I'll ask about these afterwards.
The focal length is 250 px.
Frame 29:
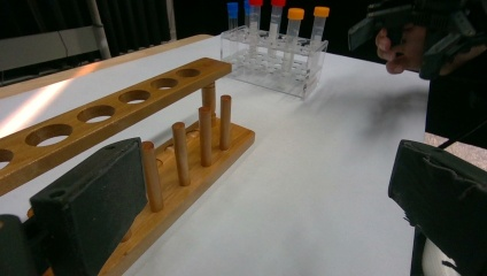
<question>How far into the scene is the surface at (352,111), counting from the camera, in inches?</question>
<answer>14.3 in</answer>
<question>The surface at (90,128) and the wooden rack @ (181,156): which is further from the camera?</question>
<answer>the wooden rack @ (181,156)</answer>
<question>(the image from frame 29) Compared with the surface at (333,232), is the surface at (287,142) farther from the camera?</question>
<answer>yes</answer>
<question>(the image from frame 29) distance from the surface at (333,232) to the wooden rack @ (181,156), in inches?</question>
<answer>5.2 in</answer>
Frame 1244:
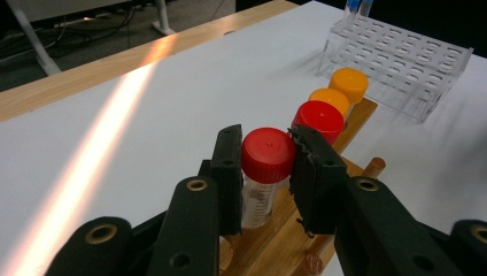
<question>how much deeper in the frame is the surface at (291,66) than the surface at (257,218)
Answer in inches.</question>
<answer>10.8 in</answer>
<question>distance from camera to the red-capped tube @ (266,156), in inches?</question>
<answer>3.4 in</answer>
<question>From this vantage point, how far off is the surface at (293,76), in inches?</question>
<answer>14.5 in</answer>
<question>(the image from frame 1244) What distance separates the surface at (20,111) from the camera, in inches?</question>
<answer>12.3 in</answer>
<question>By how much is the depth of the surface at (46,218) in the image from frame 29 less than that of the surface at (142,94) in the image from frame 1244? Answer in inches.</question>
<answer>10.5 in</answer>
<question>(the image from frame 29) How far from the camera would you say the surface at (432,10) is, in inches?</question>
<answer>11.3 in</answer>
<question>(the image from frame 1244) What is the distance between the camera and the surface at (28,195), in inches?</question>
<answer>8.5 in</answer>
